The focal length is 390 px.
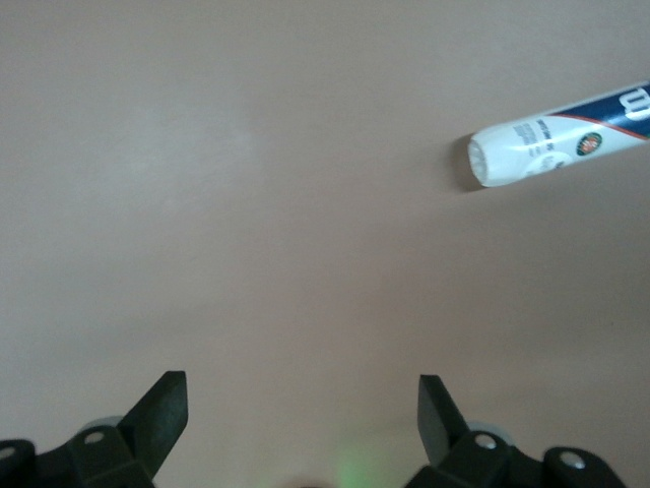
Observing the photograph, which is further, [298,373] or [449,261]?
[298,373]

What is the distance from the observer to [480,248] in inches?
22.25

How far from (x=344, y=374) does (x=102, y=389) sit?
1.294 feet

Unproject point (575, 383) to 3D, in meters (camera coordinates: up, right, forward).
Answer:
(-0.215, 0.391, 0.617)

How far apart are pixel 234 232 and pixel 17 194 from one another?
31.0 centimetres

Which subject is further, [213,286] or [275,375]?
[275,375]

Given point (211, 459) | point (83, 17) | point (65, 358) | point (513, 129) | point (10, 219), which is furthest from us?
point (211, 459)

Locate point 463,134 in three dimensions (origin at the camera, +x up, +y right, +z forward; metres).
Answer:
(0.152, 0.182, 0.526)

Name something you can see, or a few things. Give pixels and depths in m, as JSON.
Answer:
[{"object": "can", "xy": [554, 137], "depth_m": 0.455}]

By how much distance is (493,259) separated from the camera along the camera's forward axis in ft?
1.866

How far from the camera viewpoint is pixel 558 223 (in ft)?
1.820

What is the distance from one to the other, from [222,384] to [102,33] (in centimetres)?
52.4

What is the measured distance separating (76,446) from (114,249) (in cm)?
53.5

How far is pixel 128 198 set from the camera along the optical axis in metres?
0.552

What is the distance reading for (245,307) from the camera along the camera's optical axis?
0.593 m

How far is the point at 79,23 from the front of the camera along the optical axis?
1.630 feet

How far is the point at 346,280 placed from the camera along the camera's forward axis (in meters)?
0.579

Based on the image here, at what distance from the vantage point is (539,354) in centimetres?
60.6
